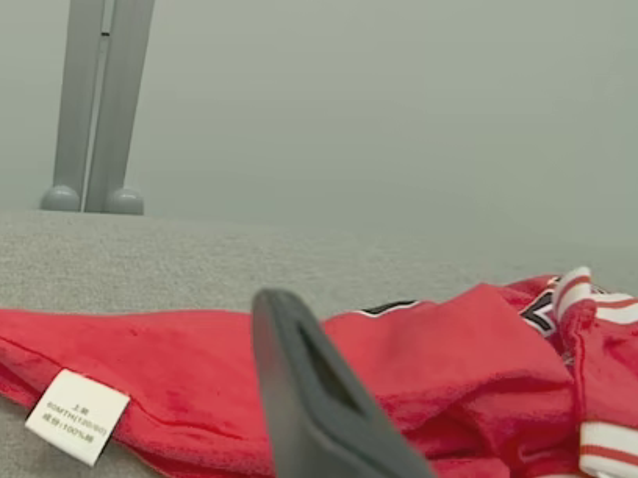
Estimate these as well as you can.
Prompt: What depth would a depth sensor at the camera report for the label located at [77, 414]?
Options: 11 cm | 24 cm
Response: 24 cm

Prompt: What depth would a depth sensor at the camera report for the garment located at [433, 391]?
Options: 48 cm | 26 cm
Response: 26 cm

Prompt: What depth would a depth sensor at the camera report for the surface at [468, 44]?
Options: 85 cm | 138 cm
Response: 85 cm

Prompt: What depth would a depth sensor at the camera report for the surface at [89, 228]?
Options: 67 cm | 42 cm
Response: 42 cm

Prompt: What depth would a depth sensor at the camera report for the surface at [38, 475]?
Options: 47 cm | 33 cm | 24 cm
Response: 24 cm

